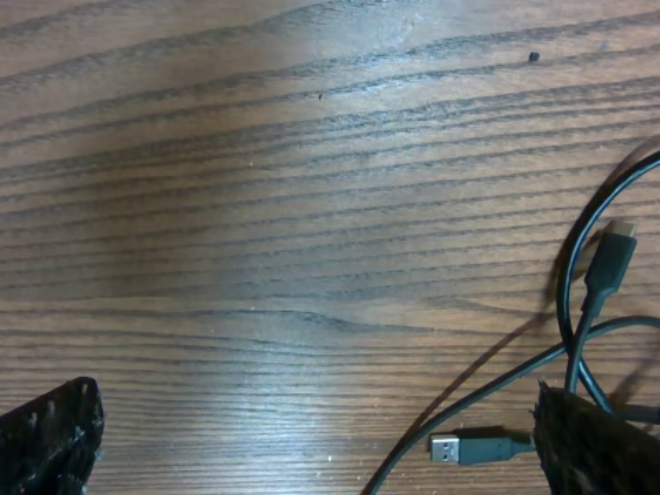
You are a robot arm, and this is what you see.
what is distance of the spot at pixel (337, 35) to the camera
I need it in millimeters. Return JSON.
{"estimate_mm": 152}
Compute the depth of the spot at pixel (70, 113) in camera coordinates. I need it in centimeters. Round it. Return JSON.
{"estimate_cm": 15}
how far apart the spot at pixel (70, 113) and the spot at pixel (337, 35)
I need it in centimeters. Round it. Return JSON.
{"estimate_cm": 10}
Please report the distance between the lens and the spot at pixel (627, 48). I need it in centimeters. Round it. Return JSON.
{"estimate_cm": 16}
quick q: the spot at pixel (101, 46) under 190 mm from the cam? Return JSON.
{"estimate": true}
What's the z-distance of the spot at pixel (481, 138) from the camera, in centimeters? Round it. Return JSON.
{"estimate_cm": 17}
